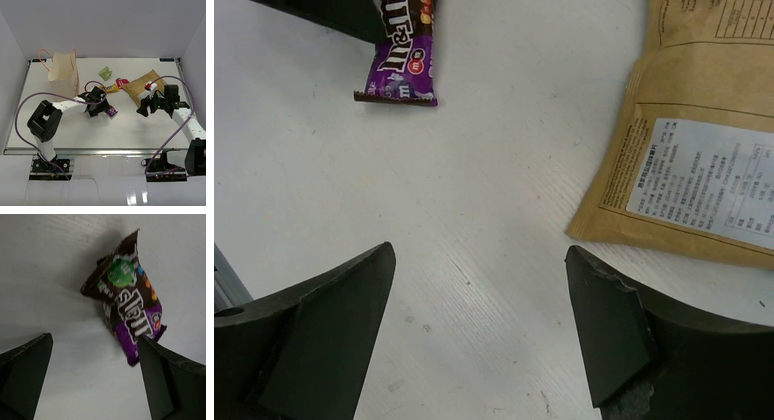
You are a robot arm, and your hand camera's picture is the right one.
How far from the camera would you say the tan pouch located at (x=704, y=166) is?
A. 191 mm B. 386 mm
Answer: A. 191 mm
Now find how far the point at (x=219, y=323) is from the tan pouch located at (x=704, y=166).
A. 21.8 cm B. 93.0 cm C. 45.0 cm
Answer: A. 21.8 cm
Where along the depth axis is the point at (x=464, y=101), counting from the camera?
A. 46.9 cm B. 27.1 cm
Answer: B. 27.1 cm
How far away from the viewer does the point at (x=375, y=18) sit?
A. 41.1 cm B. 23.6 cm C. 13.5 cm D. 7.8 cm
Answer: B. 23.6 cm
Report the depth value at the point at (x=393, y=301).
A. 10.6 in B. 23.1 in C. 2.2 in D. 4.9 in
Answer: A. 10.6 in
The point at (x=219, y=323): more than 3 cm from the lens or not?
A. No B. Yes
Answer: B. Yes
